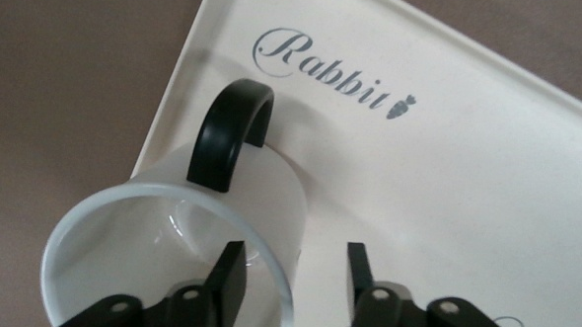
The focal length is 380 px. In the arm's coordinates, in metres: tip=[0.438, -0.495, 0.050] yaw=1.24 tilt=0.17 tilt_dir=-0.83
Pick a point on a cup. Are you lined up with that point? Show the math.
Cup: at (150, 235)
Where the gripper would land: (294, 276)
Gap right in the image: about -0.079 m
Gap up in the image: about 0.002 m
Image right, in the arm's axes = (cos(yaw), sin(yaw)) = (cos(1.24), sin(1.24)) = (0.325, 0.946)
Image up, in the arm's axes = (-sin(yaw), cos(yaw)) = (-0.946, 0.325)
Move = gap right * image right + gap up * image up = -0.079 * (0.325, 0.946) + 0.002 * (-0.946, 0.325) = (-0.028, -0.074) m
Goal = tip + move = (0.438, -0.495) + (-0.028, -0.074) = (0.410, -0.569) m
Length of the move = sqrt((-0.028)^2 + (-0.074)^2) = 0.079 m
Lined up (within 0.02 m)? 0.079 >= 0.02, so no
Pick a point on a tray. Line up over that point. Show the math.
Tray: at (480, 184)
Where the gripper would land: (294, 276)
Gap right in the image: about 0.093 m
Gap up in the image: about 0.022 m
Image right, in the arm's axes = (cos(yaw), sin(yaw)) = (cos(1.24), sin(1.24)) = (0.325, 0.946)
Image up, in the arm's axes = (-sin(yaw), cos(yaw)) = (-0.946, 0.325)
Move = gap right * image right + gap up * image up = 0.093 * (0.325, 0.946) + 0.022 * (-0.946, 0.325) = (0.009, 0.095) m
Goal = tip + move = (0.438, -0.495) + (0.009, 0.095) = (0.447, -0.400) m
Length of the move = sqrt(0.009^2 + 0.095^2) = 0.095 m
Lined up before the move (within 0.02 m)? 0.095 >= 0.02, so no
